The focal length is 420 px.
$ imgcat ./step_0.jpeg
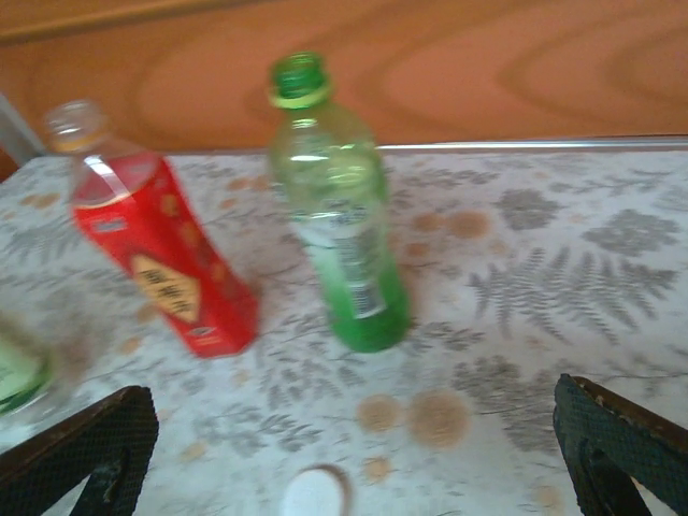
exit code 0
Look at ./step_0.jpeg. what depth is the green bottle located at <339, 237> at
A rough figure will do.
It's about 243 mm away.
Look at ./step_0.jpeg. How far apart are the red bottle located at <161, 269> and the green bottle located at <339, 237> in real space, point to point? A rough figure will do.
Best guess: 124 mm.
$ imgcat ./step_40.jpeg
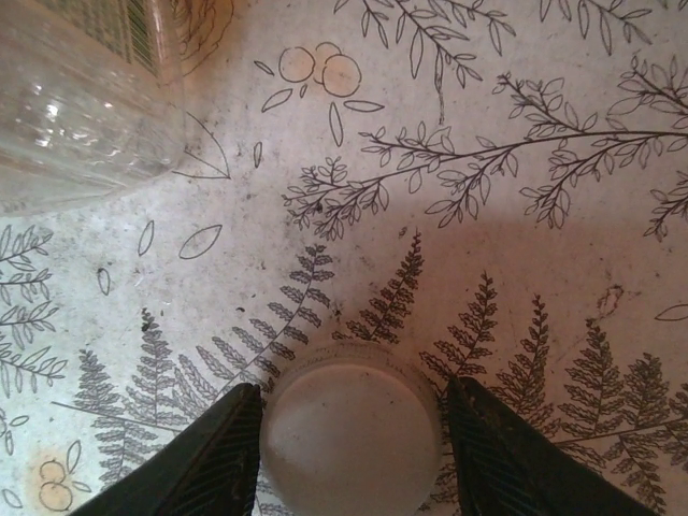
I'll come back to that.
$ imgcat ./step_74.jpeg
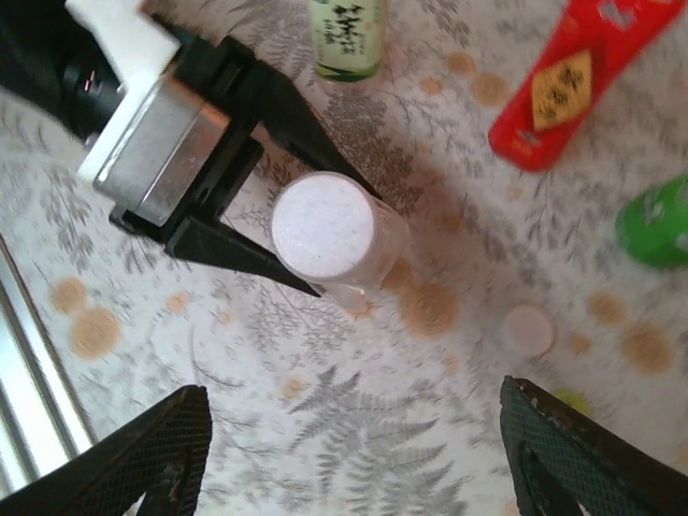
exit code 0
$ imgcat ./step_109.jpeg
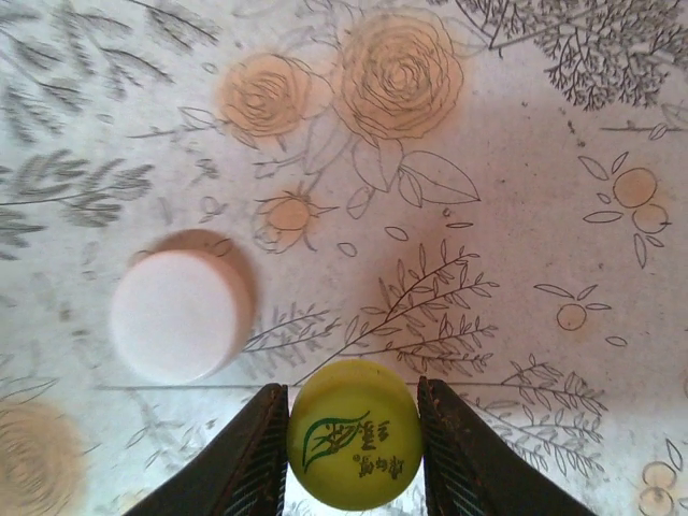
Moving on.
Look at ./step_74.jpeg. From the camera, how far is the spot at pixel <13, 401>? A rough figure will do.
It's roughly 311 mm from the lens.
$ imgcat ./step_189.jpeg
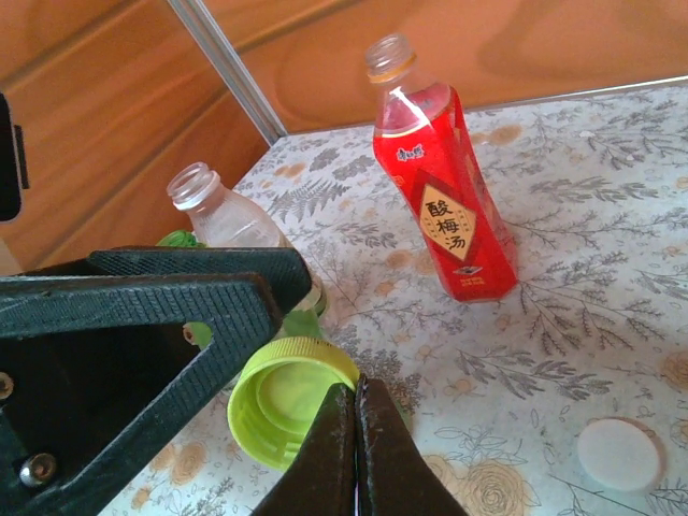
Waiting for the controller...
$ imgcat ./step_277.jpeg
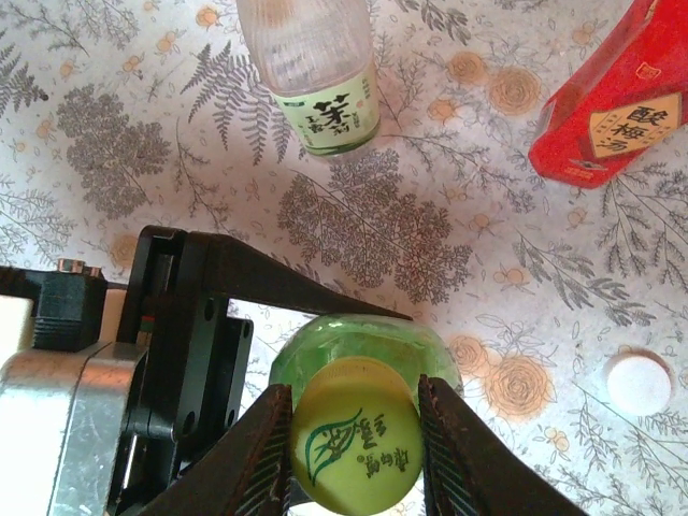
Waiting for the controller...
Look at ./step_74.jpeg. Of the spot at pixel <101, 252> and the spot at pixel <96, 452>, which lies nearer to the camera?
The spot at pixel <96, 452>, it seems.
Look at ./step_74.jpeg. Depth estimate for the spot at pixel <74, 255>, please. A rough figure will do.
Estimated at 347 mm.
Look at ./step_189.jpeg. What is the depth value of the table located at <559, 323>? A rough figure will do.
It's 311 mm away.
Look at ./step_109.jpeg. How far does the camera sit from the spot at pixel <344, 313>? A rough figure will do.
The camera is 127 mm from the spot at pixel <344, 313>.
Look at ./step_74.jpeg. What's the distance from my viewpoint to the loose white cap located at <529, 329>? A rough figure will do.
It's about 319 mm away.
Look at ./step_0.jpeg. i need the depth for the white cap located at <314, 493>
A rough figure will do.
About 262 mm from the camera.
